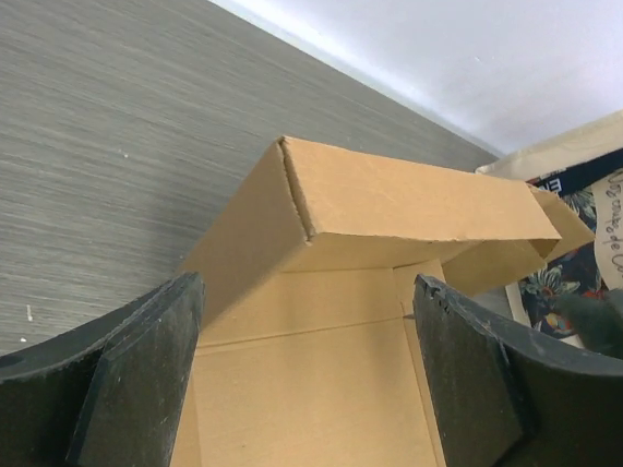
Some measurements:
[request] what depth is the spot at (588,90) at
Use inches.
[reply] 25.8 in
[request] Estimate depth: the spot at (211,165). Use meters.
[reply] 0.406 m
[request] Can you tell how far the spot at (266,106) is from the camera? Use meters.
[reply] 0.473 m
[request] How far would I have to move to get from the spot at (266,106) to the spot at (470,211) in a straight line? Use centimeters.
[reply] 26.5 cm
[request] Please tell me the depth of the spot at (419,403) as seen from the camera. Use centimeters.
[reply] 45.7 cm
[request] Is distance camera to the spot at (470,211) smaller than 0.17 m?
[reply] no
